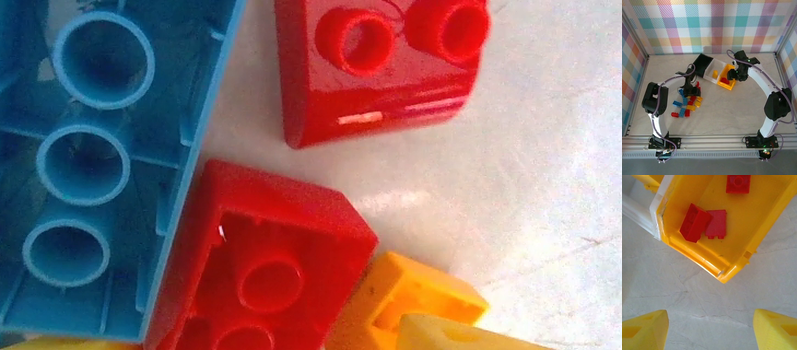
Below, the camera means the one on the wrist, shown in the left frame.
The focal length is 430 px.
To center the stud-up red lego at column 392, row 20 on the tool axis, the gripper moves 0.7 inches right and 2.5 inches up.
To center the upturned red lego at column 251, row 314 on the tool axis, the gripper moves 0.1 inches left and 0.4 inches up.
To center the blue lego at column 87, row 128 on the tool axis, the gripper moves 1.1 inches left and 2.0 inches up.
